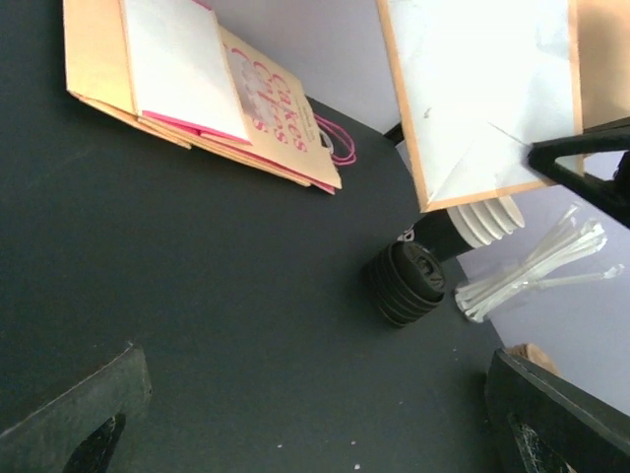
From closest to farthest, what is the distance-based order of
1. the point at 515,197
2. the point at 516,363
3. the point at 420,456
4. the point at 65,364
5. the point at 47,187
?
the point at 516,363, the point at 65,364, the point at 47,187, the point at 420,456, the point at 515,197

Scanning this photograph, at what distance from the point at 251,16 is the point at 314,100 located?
0.686 feet

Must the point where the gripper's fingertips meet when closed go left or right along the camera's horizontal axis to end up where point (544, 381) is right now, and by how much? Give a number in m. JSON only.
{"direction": "right", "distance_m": 0.044}

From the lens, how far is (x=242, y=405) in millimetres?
260

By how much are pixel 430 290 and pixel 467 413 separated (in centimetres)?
18.0

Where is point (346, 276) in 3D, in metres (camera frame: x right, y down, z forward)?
(0.033, 0.042, 0.433)

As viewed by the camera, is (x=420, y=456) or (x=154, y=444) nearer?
(x=154, y=444)

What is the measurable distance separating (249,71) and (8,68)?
0.256 metres

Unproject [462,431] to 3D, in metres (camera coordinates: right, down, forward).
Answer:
(0.169, 0.223, 0.444)

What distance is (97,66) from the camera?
29.9cm

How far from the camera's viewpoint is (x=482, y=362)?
0.584 meters

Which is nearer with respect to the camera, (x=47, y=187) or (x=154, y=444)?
(x=154, y=444)

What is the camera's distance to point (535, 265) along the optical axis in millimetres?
569

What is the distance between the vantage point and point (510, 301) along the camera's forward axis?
1.963 ft

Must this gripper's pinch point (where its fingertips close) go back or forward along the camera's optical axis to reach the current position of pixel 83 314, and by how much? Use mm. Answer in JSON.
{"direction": "forward", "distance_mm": 121}

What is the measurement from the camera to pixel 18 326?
0.192 m

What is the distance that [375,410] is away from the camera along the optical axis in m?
0.355

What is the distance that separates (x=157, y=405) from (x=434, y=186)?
22.7 cm

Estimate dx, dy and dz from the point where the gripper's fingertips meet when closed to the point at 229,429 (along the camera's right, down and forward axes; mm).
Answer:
(-56, 88, 149)

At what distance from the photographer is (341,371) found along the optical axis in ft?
1.139

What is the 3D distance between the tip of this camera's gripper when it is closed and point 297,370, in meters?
0.228

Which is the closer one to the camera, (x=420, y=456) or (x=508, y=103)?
(x=508, y=103)

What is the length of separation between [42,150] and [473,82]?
288mm

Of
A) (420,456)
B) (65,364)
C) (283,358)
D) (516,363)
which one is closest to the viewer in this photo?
(516,363)

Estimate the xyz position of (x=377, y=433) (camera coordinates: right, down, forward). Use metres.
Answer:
(0.054, 0.172, 0.340)

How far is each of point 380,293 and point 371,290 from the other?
1.3 centimetres

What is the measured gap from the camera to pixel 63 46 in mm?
309
